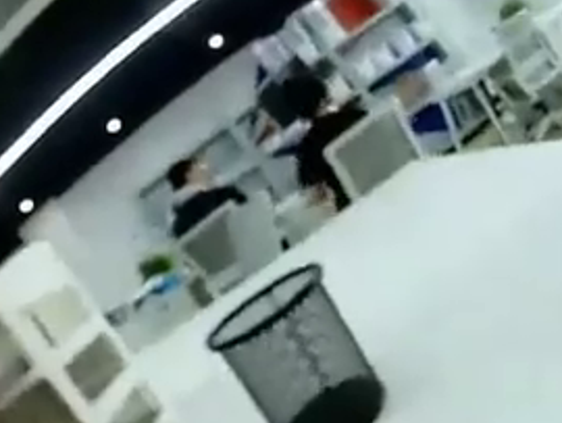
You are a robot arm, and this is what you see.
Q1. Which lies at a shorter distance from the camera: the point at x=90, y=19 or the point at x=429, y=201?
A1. the point at x=429, y=201

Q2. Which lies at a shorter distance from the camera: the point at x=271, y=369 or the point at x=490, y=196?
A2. the point at x=271, y=369

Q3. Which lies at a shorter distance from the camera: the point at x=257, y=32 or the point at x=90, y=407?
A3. the point at x=90, y=407

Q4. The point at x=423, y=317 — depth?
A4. around 34.6 cm

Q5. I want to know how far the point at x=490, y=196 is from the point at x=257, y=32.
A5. around 539.3 cm

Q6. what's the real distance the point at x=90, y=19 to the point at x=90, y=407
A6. around 347.9 cm

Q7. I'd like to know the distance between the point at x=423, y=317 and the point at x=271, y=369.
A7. around 16.2 cm

